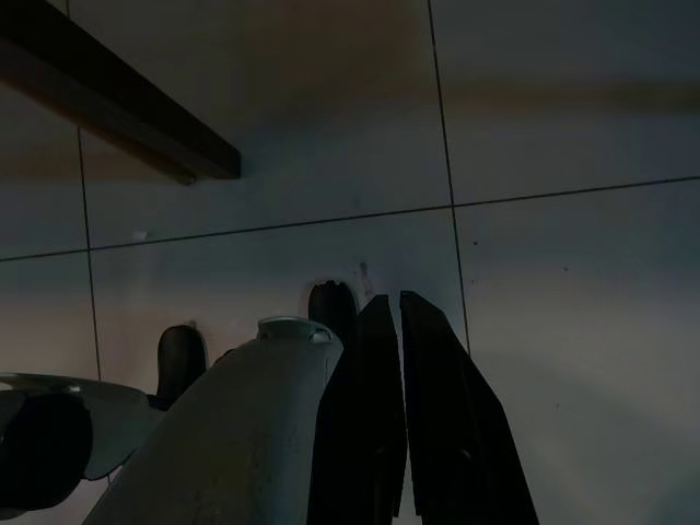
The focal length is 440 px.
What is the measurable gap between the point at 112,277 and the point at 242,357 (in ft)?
1.882

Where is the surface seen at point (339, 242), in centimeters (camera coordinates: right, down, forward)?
(-1.8, -2.2, 66.0)

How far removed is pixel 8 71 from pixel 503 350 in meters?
0.625

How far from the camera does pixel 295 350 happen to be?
25.1 cm

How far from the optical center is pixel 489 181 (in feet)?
2.105

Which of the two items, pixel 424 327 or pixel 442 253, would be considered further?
pixel 442 253

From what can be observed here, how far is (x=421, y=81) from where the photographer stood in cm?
66.0

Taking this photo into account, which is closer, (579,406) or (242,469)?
(242,469)

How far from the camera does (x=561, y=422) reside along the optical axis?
62.4 cm

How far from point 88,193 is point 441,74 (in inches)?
23.15

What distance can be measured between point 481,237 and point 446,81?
241mm

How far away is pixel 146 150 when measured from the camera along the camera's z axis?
1.865 ft

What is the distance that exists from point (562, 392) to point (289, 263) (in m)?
0.439

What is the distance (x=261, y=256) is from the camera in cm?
67.1

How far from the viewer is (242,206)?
2.220 feet

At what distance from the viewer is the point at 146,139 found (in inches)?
18.94

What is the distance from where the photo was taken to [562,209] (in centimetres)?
63.1

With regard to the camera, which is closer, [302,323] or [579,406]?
[302,323]

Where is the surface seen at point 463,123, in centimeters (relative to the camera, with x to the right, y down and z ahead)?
(16.6, -19.8, 65.0)

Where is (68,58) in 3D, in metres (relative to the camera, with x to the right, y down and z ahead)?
(-0.214, -0.150, 0.329)

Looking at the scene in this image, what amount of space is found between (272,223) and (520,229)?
0.366 meters

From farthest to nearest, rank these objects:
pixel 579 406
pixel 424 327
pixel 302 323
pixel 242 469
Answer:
pixel 579 406 → pixel 302 323 → pixel 242 469 → pixel 424 327

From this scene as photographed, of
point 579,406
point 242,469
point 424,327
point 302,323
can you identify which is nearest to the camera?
point 424,327
